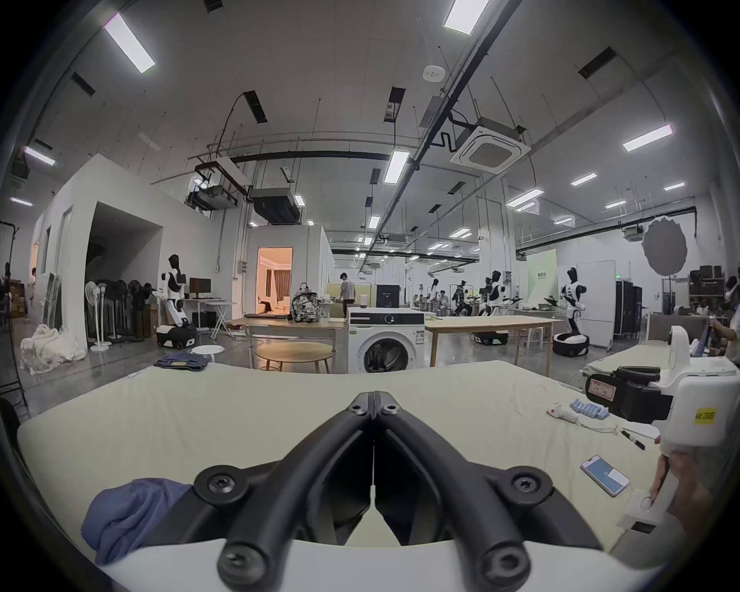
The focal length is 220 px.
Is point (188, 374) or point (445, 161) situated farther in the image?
point (445, 161)

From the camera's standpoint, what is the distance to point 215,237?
207.66 inches

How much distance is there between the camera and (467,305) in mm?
6611

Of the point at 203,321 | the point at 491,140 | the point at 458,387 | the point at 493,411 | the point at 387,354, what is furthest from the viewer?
the point at 203,321

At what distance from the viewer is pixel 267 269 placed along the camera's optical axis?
21.168 feet

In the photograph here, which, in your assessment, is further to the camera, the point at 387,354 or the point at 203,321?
the point at 203,321

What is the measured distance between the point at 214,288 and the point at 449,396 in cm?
654.9

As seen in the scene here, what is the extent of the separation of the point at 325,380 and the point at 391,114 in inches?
225.76

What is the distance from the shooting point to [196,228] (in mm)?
4478

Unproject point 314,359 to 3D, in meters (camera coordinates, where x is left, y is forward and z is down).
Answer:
(0.462, 1.727, 0.521)

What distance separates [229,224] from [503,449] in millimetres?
7163

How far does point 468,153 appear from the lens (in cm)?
283.5

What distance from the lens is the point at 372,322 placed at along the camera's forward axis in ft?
5.318

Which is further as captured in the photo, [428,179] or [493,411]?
[428,179]

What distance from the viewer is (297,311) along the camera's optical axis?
178.6cm

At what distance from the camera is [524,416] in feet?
1.838

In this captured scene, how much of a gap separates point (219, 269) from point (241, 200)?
85.45 inches

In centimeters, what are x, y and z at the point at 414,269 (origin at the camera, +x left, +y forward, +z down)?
(-181.0, 874.8, -111.6)

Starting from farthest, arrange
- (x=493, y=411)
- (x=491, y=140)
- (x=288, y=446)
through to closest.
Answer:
(x=491, y=140) → (x=493, y=411) → (x=288, y=446)

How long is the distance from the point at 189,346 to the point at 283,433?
3.652 metres

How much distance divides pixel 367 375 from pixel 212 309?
5.589m

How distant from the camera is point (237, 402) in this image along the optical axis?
2.120 feet

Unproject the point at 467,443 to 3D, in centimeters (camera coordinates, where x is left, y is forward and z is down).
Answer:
(-27.3, 48.9, 41.1)
